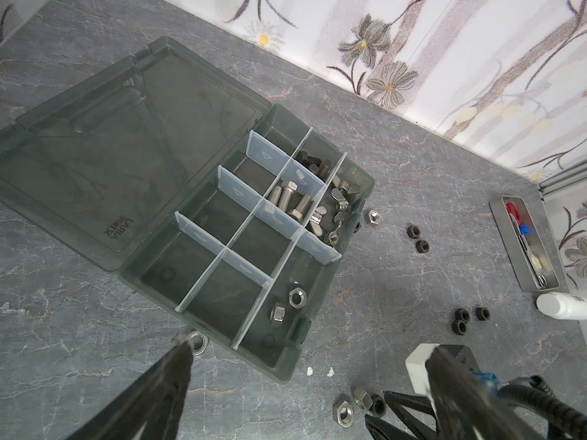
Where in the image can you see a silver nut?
(200, 340)

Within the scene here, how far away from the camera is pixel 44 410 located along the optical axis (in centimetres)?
23.6

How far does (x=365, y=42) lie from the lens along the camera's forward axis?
475 millimetres

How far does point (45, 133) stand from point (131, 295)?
0.21 metres

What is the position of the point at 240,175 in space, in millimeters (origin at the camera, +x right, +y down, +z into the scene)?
(-76, -62, 369)

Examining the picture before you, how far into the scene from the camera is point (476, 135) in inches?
23.83

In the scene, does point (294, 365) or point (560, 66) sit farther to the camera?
point (560, 66)

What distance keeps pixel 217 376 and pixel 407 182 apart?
44.2 cm

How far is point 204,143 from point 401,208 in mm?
358

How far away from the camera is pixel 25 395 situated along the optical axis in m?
0.24

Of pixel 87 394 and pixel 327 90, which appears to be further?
pixel 327 90

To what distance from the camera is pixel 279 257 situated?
346 mm

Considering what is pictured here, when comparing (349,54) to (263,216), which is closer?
(263,216)

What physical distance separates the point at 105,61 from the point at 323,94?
35.6 centimetres

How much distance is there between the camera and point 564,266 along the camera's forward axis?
62.3 centimetres

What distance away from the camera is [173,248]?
1.015 ft

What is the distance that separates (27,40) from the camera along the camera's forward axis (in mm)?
345

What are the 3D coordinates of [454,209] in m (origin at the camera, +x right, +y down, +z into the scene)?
(0.346, -0.021, 0.504)
